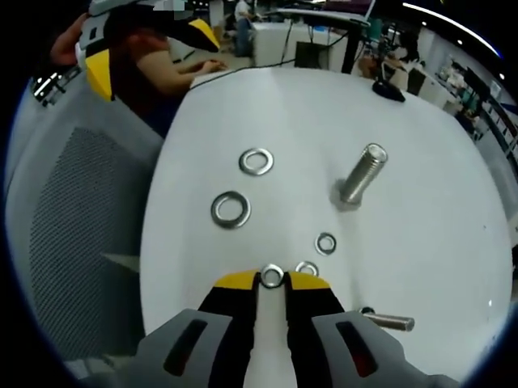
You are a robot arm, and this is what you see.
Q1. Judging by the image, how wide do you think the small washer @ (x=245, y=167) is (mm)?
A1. 35 mm

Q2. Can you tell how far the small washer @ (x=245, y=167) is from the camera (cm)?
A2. 17.1 cm

